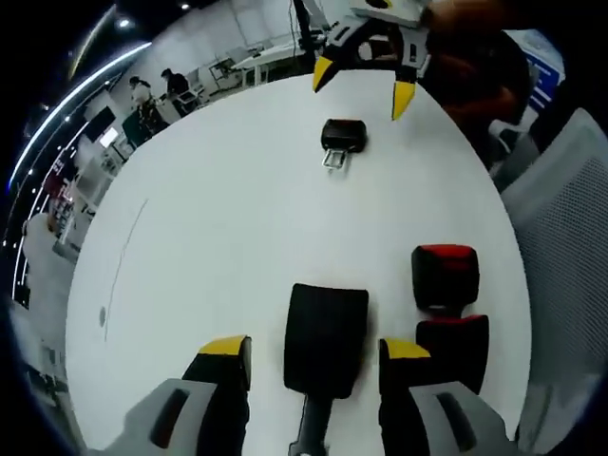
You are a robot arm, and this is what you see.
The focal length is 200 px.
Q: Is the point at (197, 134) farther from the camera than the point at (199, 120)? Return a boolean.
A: false
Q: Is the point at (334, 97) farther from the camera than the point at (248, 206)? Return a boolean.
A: true
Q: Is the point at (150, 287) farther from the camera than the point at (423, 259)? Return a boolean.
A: true
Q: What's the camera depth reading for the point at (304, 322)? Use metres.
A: 0.122
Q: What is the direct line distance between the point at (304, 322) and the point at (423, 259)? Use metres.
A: 0.091
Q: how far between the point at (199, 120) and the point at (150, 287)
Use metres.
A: 0.530
